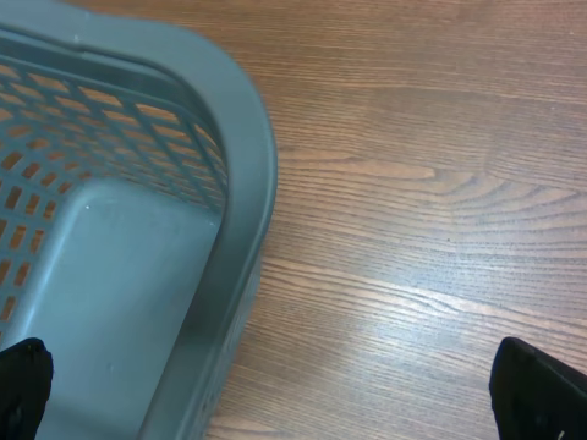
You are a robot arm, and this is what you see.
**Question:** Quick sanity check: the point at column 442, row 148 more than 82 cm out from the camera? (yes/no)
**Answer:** no

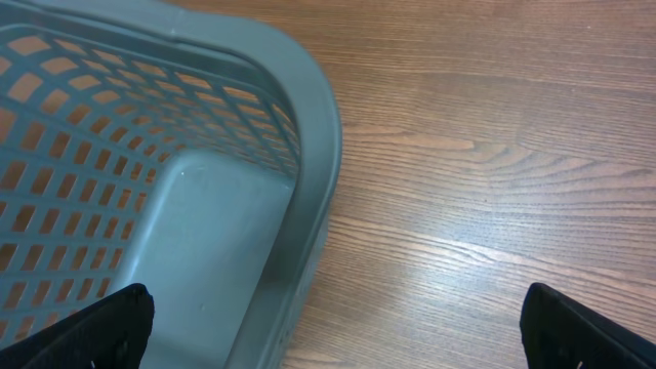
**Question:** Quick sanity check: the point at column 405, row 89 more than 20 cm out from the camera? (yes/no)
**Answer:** yes

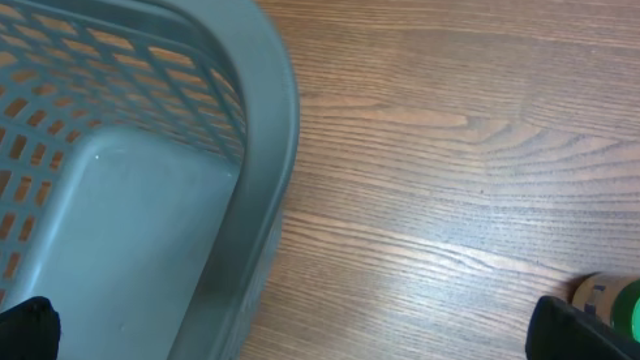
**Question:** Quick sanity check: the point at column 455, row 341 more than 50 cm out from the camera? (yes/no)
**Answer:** no

